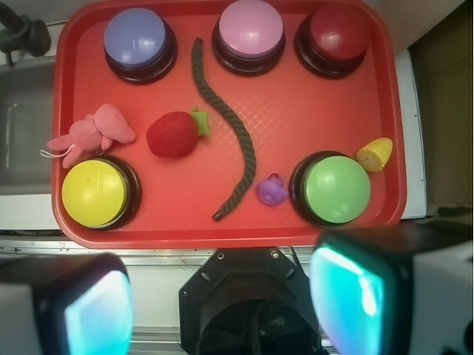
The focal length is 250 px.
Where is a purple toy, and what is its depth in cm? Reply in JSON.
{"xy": [272, 190], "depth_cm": 26.0}
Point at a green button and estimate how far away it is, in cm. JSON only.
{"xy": [336, 188], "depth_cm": 25.6}
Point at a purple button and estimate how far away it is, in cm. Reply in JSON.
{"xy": [135, 39], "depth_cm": 25.8}
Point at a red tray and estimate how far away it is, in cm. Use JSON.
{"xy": [318, 103], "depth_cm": 29.4}
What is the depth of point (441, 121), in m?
0.28
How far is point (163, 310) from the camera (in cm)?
27.3
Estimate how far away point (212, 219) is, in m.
0.28
